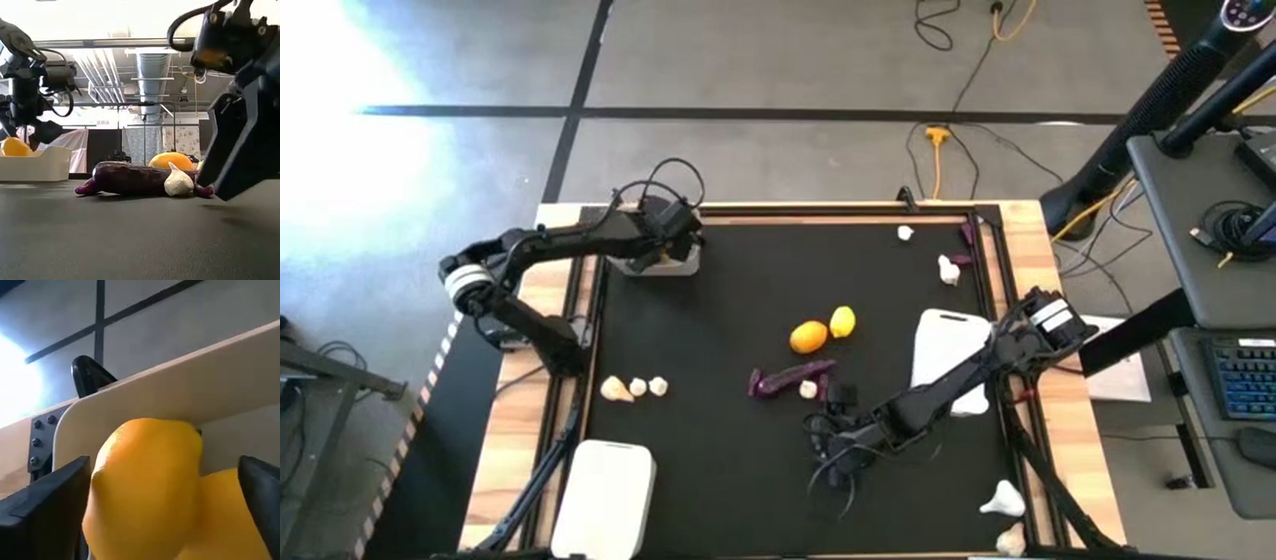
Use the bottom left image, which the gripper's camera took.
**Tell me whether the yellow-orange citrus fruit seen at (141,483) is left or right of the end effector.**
Left

